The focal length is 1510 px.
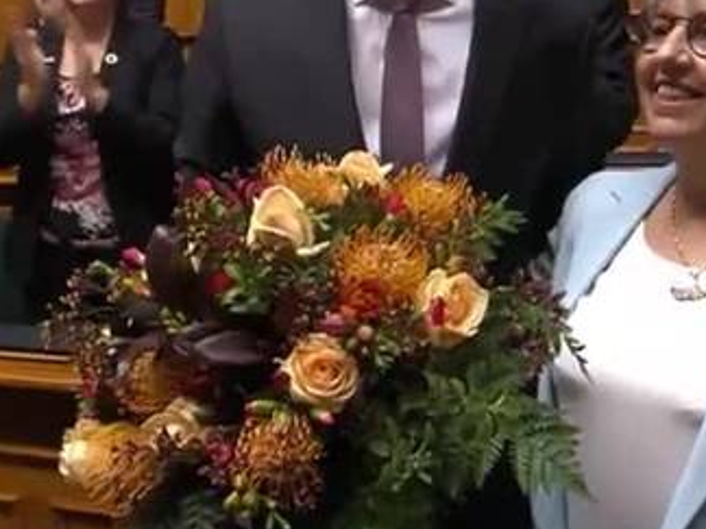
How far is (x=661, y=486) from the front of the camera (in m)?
1.34

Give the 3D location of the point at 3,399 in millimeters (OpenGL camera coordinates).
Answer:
(-537, -208, -2325)

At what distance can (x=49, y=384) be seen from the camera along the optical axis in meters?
2.22

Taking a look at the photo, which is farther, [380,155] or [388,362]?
[380,155]

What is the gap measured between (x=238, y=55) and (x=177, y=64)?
142cm

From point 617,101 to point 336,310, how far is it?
605mm

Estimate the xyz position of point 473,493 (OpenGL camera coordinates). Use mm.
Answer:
(115, -217, -1427)

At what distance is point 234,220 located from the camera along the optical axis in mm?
1212

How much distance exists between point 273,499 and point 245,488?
2 centimetres

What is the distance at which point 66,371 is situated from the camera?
2202mm

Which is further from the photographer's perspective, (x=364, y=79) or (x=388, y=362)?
(x=364, y=79)

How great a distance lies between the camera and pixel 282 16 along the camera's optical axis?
1546 millimetres

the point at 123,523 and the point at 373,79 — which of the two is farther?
the point at 373,79

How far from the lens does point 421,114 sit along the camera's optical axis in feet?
5.02

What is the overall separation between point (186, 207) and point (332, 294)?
158mm

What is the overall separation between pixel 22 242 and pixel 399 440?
6.30 ft

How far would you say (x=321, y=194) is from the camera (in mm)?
1228

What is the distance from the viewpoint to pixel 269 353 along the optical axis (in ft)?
3.91

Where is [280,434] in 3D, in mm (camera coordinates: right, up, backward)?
(-55, -128, -1132)

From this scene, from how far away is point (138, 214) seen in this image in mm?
2806

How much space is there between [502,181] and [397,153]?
11cm
